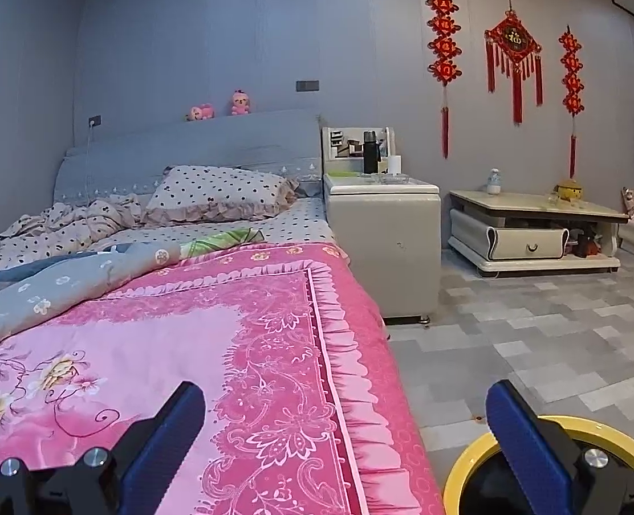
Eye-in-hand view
### How far off is the yellow-rimmed trash bin near (459, 477) from whoever took this picture?
0.27m.

### The low TV table near (533, 232) or the white bedside cabinet near (385, 232), farther from camera?
The low TV table.

### Now determine: point (138, 183) or point (336, 377), which is farther from the camera?
Point (138, 183).

